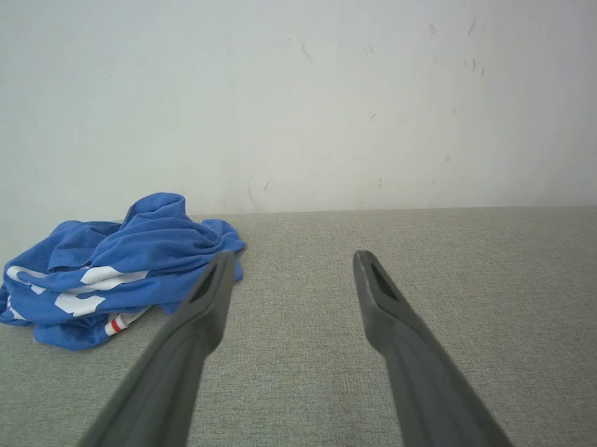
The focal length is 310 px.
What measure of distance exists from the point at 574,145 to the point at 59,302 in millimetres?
826

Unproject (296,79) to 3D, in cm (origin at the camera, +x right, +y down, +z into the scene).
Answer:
(-0.4, -24.4, 51.4)

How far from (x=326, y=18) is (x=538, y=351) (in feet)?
1.652

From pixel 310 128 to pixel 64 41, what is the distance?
0.431 m

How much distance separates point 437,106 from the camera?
1.740ft

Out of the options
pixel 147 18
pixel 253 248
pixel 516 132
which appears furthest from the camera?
pixel 516 132

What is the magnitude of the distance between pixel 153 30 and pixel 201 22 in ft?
0.259

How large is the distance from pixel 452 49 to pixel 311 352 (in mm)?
510

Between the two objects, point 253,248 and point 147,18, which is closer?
point 253,248

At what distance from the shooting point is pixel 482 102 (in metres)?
0.524

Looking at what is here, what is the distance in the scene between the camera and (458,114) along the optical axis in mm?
537

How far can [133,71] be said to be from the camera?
0.511 meters

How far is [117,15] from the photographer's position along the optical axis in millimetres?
467

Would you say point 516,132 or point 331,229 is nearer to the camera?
point 331,229

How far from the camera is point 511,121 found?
540mm

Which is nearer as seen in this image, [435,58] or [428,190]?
[435,58]

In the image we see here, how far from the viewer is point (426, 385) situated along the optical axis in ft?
0.199

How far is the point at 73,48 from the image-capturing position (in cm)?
49.1

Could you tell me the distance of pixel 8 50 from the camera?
1.612 feet

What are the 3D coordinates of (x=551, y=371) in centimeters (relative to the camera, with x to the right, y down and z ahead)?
(20.0, 11.8, 23.4)

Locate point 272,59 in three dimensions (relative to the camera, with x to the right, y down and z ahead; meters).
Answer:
(-0.043, -0.270, 0.498)

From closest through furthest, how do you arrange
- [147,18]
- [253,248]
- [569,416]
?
1. [569,416]
2. [253,248]
3. [147,18]

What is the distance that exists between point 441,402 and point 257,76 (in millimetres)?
545
